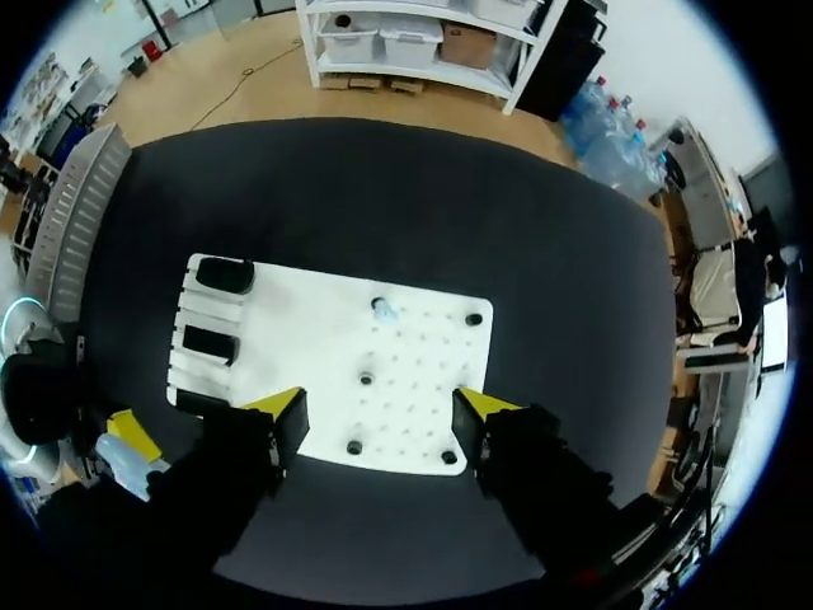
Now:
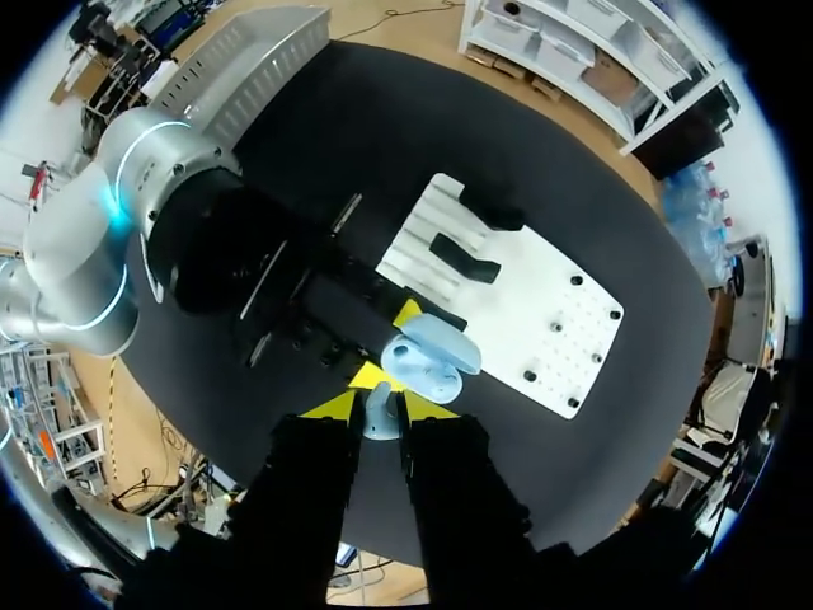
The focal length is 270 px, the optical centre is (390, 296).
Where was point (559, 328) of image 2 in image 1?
[369, 378]
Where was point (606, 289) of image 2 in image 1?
[450, 290]
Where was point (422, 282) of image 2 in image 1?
[202, 376]
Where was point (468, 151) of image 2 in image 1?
[221, 212]
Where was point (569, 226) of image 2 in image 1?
[356, 234]
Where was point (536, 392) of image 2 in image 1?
[381, 460]
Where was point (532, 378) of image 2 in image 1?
[358, 448]
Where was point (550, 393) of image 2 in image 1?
[404, 456]
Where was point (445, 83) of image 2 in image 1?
[207, 146]
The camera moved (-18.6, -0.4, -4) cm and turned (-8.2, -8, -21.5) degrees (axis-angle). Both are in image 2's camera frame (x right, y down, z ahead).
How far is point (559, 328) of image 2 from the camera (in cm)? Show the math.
Same point in image 1: (369, 378)
Lens distortion: too large to triangulate
Estimated depth ≈ 24.7 cm
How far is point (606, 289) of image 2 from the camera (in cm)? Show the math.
Same point in image 1: (450, 290)
Lens distortion: too large to triangulate
Estimated depth ≈ 25.7 cm
